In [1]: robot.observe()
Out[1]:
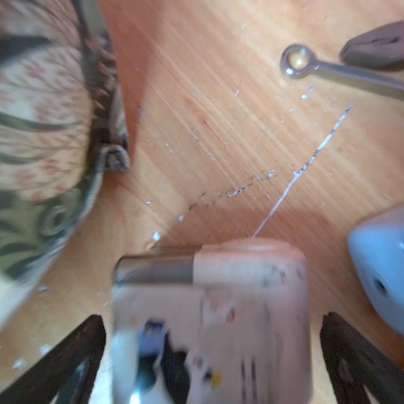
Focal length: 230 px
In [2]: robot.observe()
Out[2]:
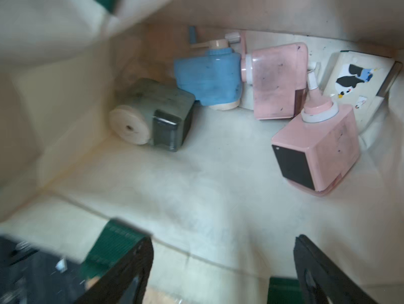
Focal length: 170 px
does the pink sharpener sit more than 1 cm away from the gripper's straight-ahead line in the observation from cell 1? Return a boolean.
True
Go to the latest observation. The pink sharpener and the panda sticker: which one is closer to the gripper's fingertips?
pink sharpener
